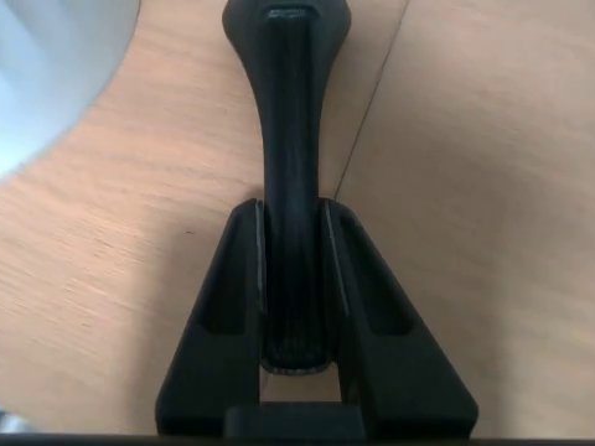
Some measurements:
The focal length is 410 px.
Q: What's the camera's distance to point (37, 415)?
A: roughly 129 millimetres
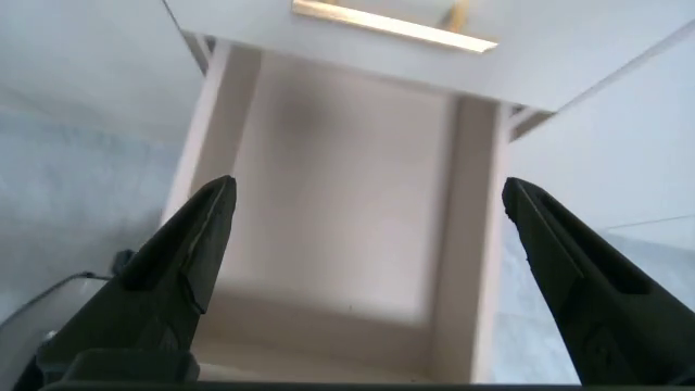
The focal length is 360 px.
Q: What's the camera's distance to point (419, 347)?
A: roughly 504 millimetres
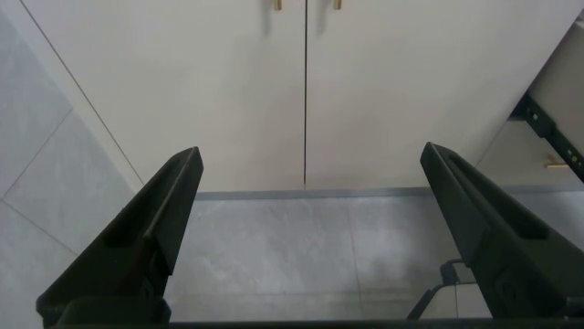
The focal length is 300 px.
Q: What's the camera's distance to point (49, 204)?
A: roughly 480 millimetres
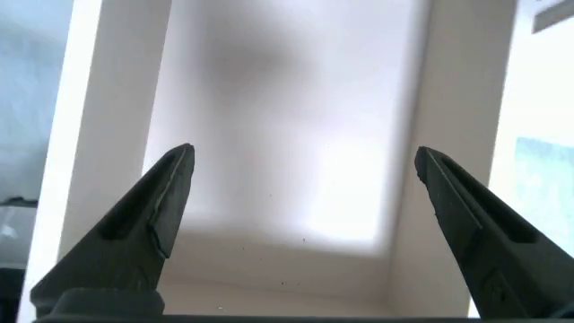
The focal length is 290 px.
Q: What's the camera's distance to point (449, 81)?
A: roughly 301 millimetres
